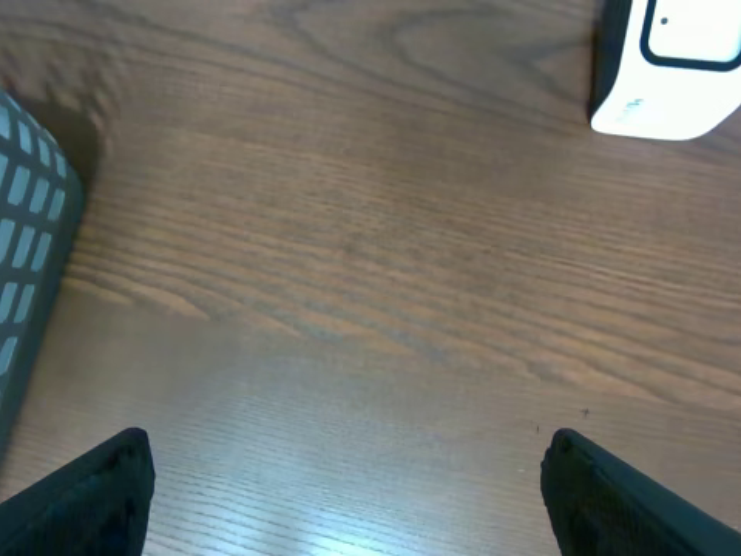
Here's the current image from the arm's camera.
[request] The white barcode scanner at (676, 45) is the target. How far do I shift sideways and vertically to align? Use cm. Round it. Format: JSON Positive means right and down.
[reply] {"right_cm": 22, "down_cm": -7}
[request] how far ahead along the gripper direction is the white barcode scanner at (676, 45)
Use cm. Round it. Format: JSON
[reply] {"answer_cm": 29}
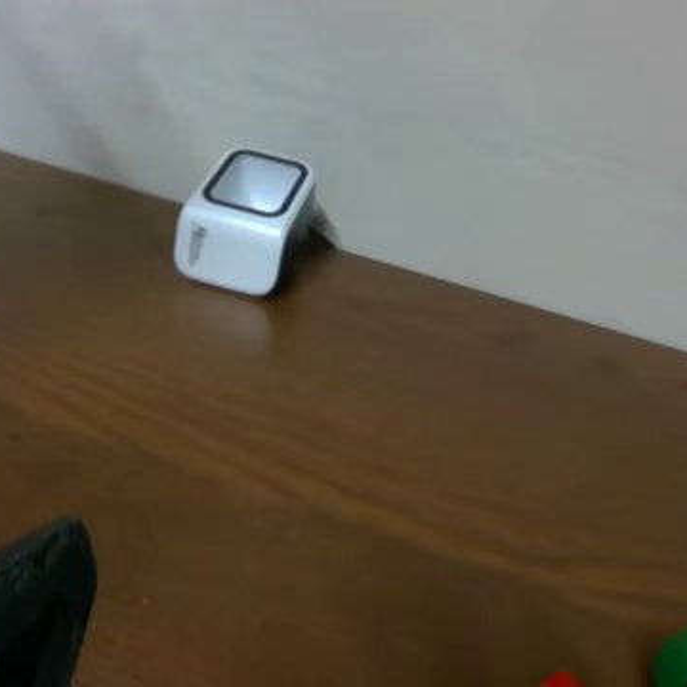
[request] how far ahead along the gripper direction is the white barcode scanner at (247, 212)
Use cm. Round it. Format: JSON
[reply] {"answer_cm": 42}
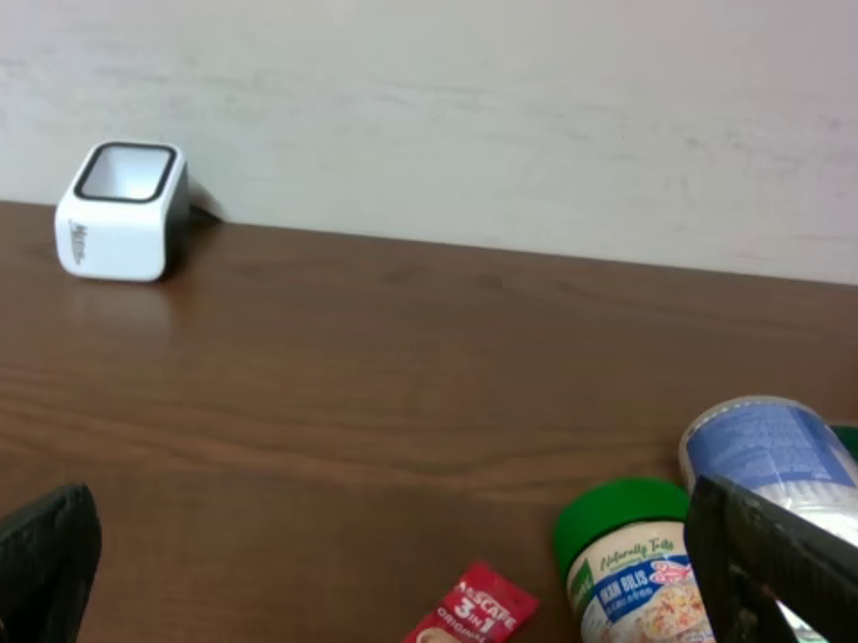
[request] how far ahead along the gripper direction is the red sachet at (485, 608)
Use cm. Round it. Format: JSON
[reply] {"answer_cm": 11}
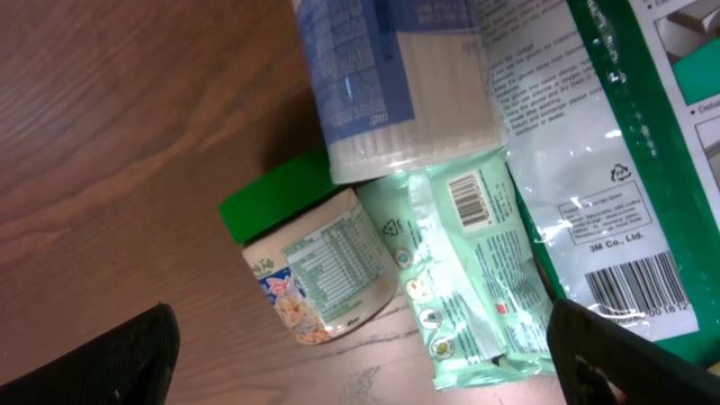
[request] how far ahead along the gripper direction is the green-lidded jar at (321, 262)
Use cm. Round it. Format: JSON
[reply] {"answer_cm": 7}
